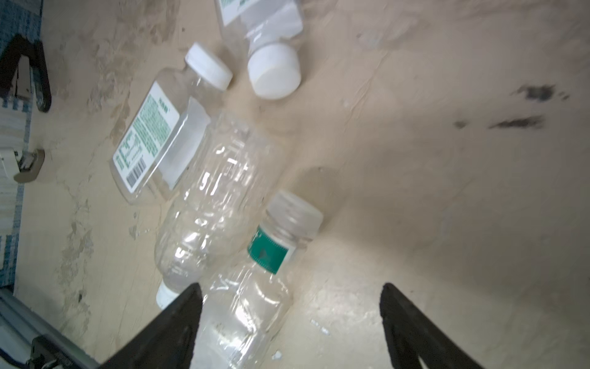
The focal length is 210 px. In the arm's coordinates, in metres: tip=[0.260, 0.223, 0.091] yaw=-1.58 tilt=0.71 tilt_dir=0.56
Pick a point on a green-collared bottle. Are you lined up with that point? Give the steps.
Green-collared bottle: pixel (249, 303)
Where the gripper would land if it went straight down: (330, 260)
Offset right in the image ~ -0.044 m
Offset up in the image ~ -0.019 m
Image right, in the arm's axes = (cos(yaw), sin(yaw)) = (cos(-1.58), sin(-1.58)) = (-0.009, -1.000)
Image up, in the arm's axes = (-sin(yaw), cos(yaw)) = (1.000, -0.009)
Move = offset right * image right + offset up * image up = -0.044 * (-0.009, -1.000) + (-0.019) * (1.000, -0.009) = (-0.019, 0.044) m
Target = tip + move = (0.260, 0.223) + (-0.019, 0.044) = (0.241, 0.267) m
Length of the move = sqrt((-0.019)**2 + 0.044**2) = 0.048 m
Lined up (within 0.02 m)? 0.048 >= 0.02, so no
